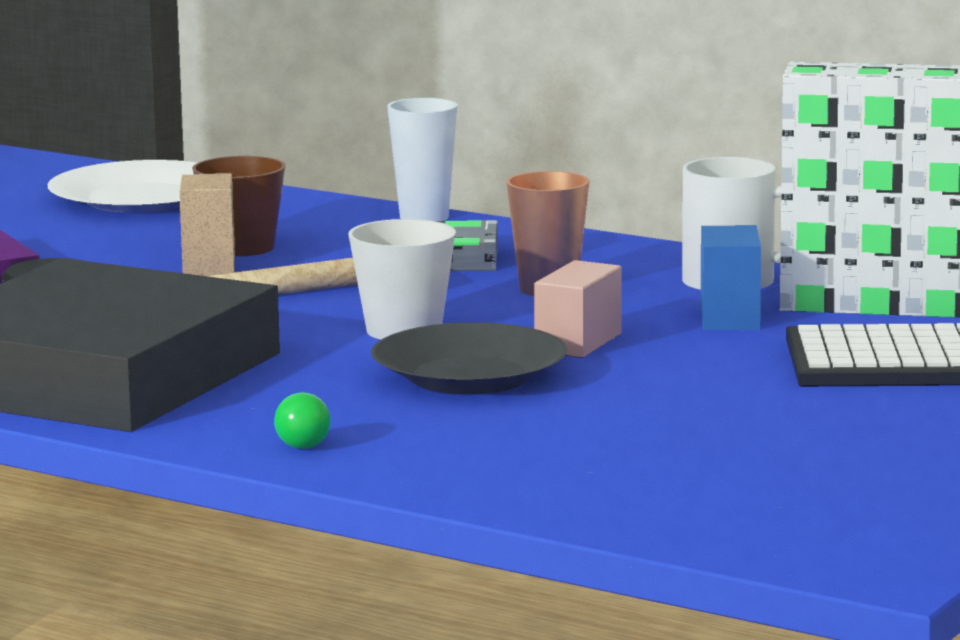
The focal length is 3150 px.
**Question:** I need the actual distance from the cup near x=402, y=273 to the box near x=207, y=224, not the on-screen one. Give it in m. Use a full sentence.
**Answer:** The estimated distance from the box near x=207, y=224 to the cup near x=402, y=273 is 0.27m.

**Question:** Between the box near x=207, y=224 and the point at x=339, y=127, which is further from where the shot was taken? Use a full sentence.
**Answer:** Of the point at x=339, y=127 and the box near x=207, y=224, the one farther from the camera is the point at x=339, y=127.

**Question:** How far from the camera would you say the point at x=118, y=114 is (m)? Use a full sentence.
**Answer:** In camera coordinates, the point at x=118, y=114 has a depth of 4.29m.

